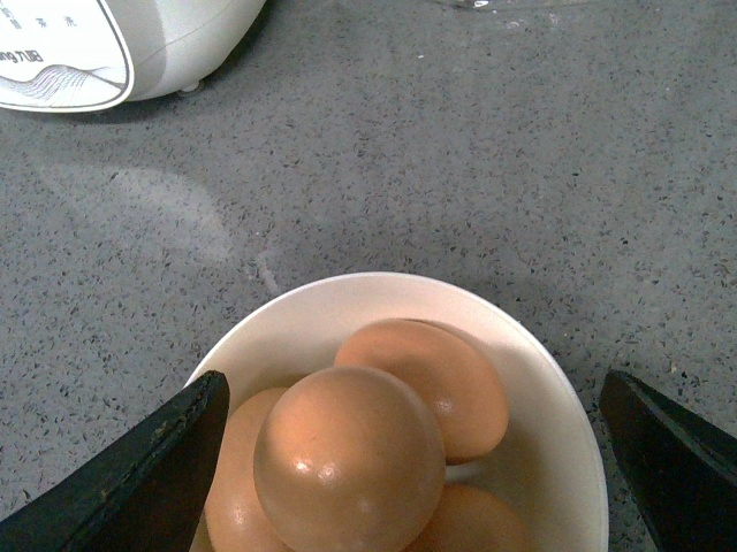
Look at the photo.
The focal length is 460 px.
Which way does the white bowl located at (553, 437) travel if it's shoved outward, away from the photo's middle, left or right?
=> Right.
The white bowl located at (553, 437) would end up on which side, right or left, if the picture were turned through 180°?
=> Left.
